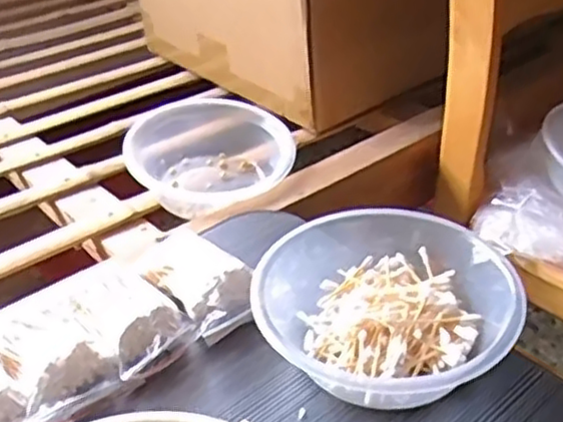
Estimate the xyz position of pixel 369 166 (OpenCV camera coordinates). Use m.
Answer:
(0.085, -0.043, 0.694)

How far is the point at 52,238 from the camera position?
0.688 meters

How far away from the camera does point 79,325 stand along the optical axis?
48.4 cm

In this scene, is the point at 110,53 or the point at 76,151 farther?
the point at 110,53

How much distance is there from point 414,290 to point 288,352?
11.9cm

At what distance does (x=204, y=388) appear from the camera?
473 mm

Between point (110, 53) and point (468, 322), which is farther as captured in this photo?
point (110, 53)

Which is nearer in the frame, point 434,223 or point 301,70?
point 434,223

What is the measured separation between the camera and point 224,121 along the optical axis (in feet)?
2.488

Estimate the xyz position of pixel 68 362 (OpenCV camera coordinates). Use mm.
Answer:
(-136, 96, 455)

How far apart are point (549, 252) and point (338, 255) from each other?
0.246 metres

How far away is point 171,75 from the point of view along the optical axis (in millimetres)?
983

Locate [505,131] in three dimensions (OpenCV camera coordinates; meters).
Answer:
(0.264, -0.093, 0.839)

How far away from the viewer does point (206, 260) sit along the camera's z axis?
1.740 ft

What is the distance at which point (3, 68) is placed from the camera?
1022 mm

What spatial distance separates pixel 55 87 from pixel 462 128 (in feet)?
1.881

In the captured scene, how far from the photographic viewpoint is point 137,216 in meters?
0.716

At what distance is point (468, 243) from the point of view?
0.503 m

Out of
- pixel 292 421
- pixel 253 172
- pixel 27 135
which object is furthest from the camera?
pixel 27 135

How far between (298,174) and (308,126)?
0.439 feet

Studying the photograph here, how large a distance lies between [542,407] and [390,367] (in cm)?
9.6

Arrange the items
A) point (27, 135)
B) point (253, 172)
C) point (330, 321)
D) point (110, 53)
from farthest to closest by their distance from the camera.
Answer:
point (110, 53) → point (27, 135) → point (253, 172) → point (330, 321)

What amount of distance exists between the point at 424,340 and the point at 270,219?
0.646ft
